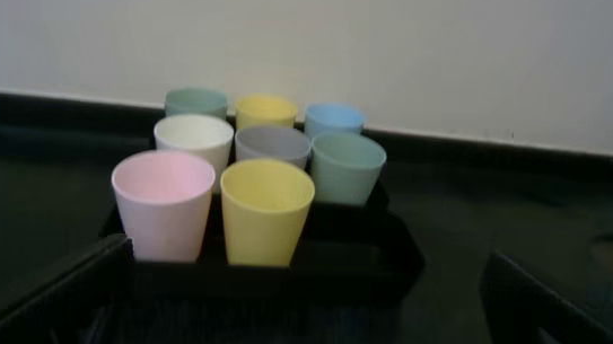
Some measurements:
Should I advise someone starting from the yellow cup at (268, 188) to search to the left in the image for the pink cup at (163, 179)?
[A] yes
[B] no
[A] yes
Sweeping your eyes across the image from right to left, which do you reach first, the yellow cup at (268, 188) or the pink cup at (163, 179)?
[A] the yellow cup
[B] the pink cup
[A] the yellow cup
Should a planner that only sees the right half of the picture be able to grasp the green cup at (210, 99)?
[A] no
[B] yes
[A] no
